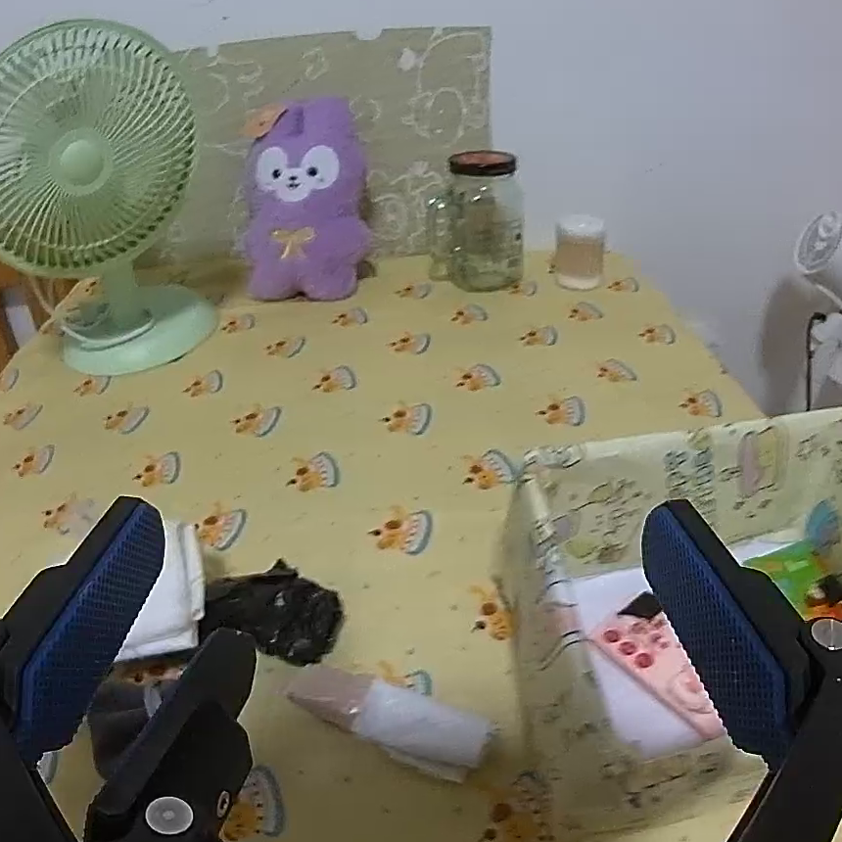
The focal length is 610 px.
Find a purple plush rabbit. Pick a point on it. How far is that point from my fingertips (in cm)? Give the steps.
Where the fingertips would meet: at (406, 502), depth ≈ 12.9 cm
Purple plush rabbit: at (305, 241), depth ≈ 62.0 cm
Forward = object depth − fingertip depth = 62.0 − 12.9 = 49.1 cm
Right of the fingertips ≈ -10.1 cm
Down from the fingertips ≈ -13.5 cm
Total distance = √(forward² + right² + down²) = √(49.1² + (-10.1)² + (-13.5)²) = 51.9 cm
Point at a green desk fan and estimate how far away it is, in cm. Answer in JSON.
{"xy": [71, 148], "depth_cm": 39.4}
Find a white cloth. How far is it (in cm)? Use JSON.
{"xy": [169, 616], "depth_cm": 23.7}
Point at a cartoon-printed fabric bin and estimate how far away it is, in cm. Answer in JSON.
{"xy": [817, 475], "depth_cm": 27.4}
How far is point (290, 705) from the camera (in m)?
0.249
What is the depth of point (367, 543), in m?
0.346
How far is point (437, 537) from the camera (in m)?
0.348
